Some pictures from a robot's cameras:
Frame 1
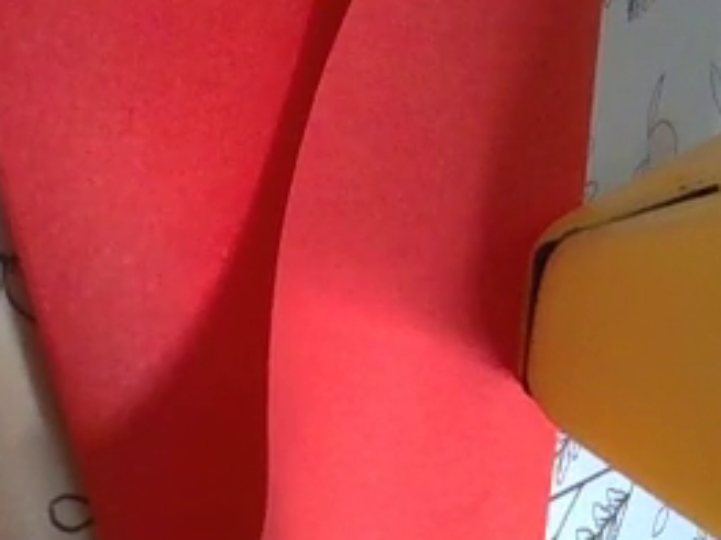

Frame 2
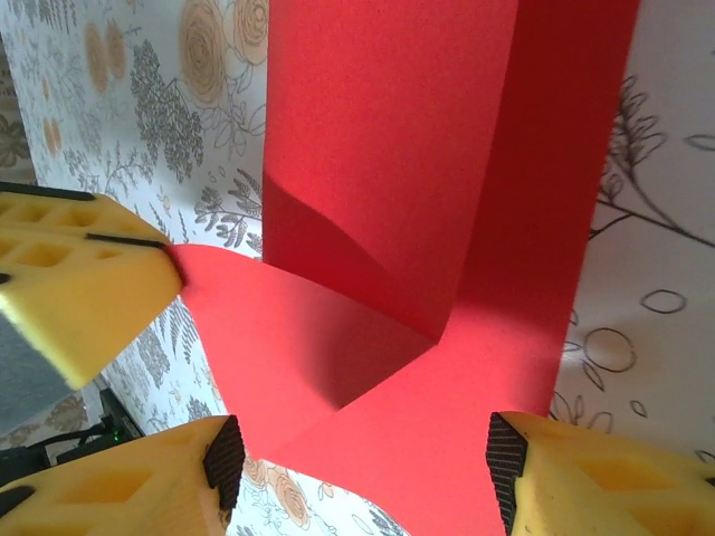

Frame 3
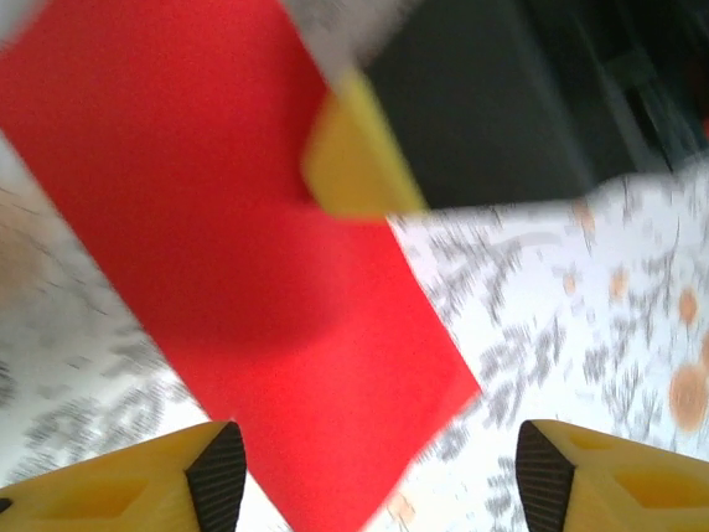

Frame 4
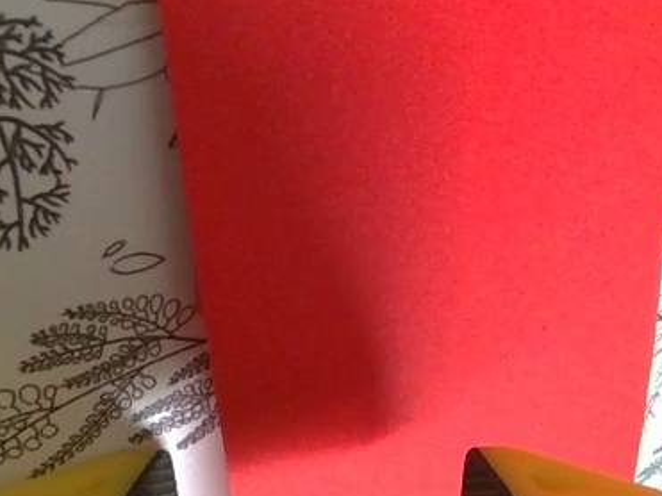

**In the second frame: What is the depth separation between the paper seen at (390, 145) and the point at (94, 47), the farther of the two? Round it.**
0.16 metres

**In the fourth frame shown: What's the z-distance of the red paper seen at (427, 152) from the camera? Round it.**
0.10 metres

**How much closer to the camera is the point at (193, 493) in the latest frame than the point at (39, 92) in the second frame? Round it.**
0.31 metres

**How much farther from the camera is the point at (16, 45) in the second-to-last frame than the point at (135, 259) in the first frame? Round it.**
0.08 metres

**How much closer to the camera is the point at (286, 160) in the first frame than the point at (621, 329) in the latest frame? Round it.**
0.06 metres

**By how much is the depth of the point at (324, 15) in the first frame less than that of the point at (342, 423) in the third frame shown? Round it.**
0.10 metres

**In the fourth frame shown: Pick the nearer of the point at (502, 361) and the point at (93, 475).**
the point at (93, 475)

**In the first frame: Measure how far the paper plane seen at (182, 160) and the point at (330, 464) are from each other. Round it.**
0.03 metres

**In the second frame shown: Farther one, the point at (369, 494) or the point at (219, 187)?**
the point at (219, 187)

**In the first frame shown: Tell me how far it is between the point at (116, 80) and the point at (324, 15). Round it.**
0.02 metres

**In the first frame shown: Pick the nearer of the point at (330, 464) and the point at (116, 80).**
the point at (116, 80)

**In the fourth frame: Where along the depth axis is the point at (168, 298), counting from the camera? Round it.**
0.08 metres

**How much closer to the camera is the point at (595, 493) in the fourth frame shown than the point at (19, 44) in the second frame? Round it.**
0.35 metres

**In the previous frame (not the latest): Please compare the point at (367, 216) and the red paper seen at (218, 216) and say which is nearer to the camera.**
the point at (367, 216)

